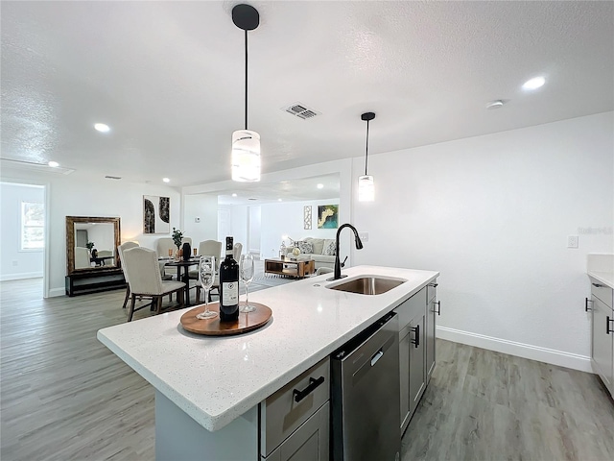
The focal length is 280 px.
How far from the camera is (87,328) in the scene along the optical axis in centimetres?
344

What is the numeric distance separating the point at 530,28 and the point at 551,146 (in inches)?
66.9

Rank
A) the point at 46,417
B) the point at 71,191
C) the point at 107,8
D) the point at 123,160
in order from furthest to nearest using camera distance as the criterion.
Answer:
the point at 71,191 > the point at 123,160 > the point at 46,417 > the point at 107,8

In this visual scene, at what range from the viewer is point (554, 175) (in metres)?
2.59

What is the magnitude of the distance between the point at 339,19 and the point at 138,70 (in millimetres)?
1330

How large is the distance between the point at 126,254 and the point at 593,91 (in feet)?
16.3

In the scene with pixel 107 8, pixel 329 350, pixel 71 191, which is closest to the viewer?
pixel 329 350

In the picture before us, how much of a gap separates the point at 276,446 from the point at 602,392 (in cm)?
282

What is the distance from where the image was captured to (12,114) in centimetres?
247

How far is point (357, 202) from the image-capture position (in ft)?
12.7

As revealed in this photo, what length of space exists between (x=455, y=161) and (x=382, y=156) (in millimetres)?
892

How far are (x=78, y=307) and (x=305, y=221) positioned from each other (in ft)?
21.2

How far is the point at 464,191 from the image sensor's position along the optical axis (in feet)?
10.0

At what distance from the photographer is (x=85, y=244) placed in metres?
5.55

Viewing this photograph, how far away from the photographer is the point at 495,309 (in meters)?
2.89

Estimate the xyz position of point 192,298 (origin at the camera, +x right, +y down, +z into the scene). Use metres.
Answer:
(-2.07, 1.22, 5.02)

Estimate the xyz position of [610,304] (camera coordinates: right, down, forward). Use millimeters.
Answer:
(2138, 523, 1959)

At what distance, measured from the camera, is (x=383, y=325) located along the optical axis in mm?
1307

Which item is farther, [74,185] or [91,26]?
[74,185]

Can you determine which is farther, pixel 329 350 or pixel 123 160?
pixel 123 160

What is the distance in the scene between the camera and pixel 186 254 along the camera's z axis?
4680 mm

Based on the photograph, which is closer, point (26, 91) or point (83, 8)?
point (83, 8)

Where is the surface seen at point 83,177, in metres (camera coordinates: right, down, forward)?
(-4.38, -1.05, 5.46)
